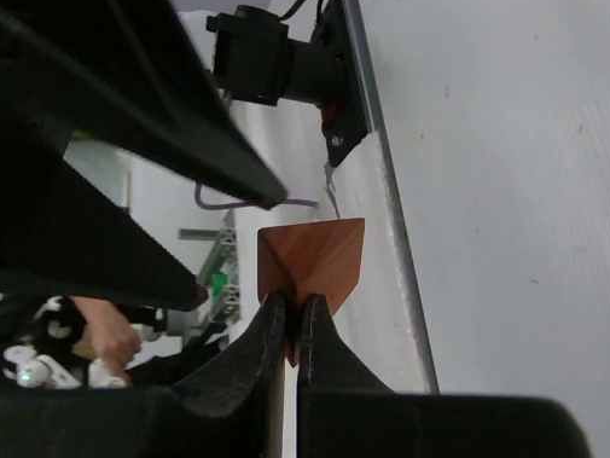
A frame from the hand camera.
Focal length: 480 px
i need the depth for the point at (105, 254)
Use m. 0.165
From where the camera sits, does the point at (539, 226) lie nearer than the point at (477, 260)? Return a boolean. true
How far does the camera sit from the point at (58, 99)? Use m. 0.109
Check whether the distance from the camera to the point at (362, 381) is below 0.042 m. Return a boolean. false
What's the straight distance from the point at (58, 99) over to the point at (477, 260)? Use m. 0.275
